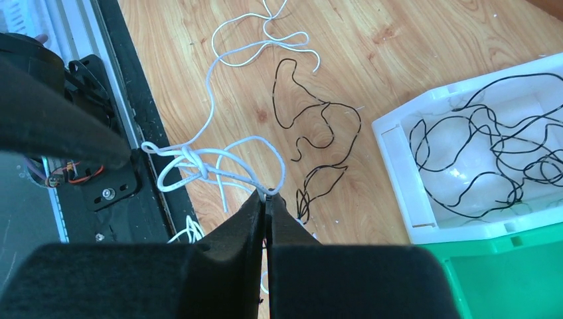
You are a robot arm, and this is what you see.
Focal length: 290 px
Input: Which one is more in the foreground, pixel (365, 14) or pixel (552, 141)?
Output: pixel (552, 141)
Input: In the actual world, pixel (196, 129) is how far from pixel (365, 14)?
Output: 9.6 inches
Input: How far off is pixel (236, 167) from pixel (204, 139)?
Output: 2.1 inches
Input: depth of pixel (272, 170)
Output: 12.5 inches
Input: Please report the distance between the lens and pixel (236, 167).
Output: 12.8 inches
Input: camera to pixel (279, 50) distance pls
Output: 13.5 inches
Input: Pixel (196, 129): more than 9.4 inches from the lens or not? Yes or no?
Output: yes
